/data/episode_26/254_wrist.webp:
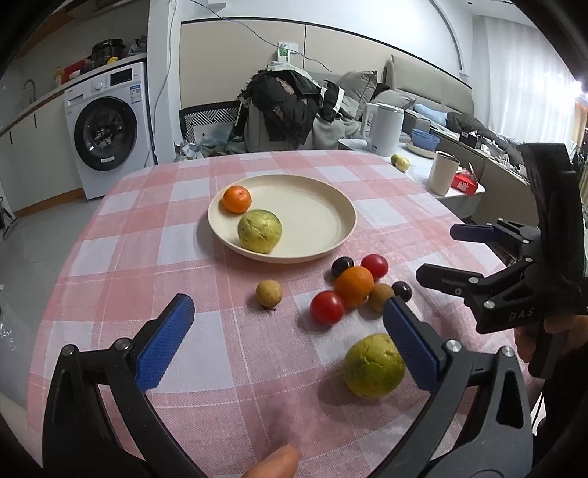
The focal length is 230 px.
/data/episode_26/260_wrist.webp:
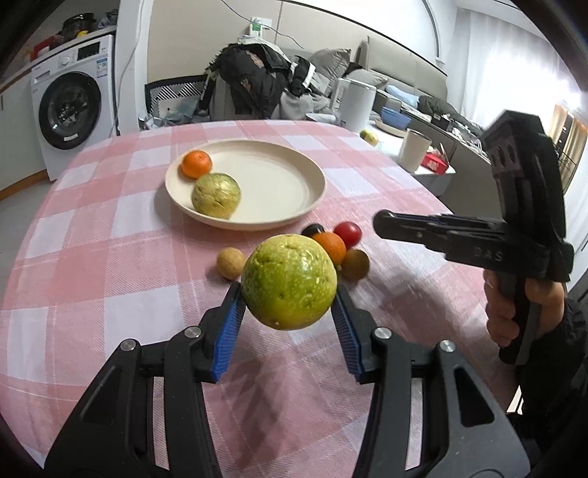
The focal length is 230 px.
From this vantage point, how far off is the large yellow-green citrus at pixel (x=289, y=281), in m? 0.097 m
